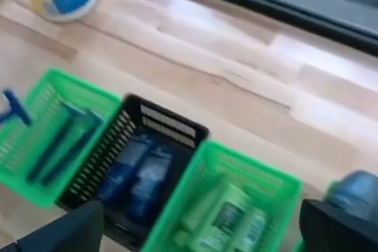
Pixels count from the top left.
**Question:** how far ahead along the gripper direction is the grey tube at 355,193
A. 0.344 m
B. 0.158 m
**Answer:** B

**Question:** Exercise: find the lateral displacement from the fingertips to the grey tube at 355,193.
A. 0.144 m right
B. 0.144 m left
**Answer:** A

